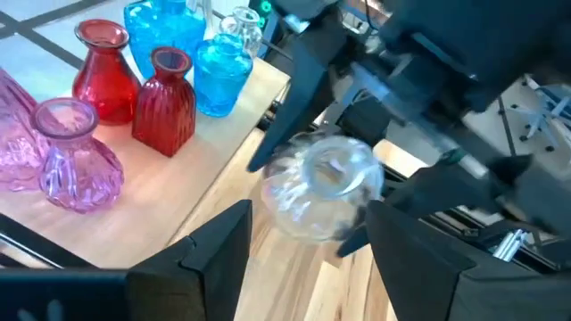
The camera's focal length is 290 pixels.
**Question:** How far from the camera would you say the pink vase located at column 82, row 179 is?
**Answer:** The depth at the pink vase located at column 82, row 179 is 22.2 cm.

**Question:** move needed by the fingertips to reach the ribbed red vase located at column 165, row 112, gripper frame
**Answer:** To bring the fingertips to the ribbed red vase located at column 165, row 112, the gripper must move 13.3 cm left, 0.4 cm up and 19.1 cm forward.

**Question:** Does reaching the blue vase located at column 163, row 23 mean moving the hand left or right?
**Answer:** In this image, the blue vase located at column 163, row 23 sits on the gripper's left.

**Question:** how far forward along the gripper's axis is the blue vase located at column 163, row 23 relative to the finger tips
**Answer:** The approach depth from the fingertips to the blue vase located at column 163, row 23 is about 24.7 cm.

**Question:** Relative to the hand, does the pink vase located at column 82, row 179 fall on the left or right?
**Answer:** With respect to the fingers, the pink vase located at column 82, row 179 is located on the left.

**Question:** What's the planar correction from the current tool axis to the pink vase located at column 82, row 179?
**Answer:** Aligning the claw with the pink vase located at column 82, row 179 in the tool frame takes 16.9 cm left and 3.2 cm down.

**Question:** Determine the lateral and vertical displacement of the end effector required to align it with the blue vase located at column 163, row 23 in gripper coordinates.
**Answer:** To line the gripper up with the blue vase located at column 163, row 23 in its own frame, it should move 14.5 cm left and 9.2 cm up.

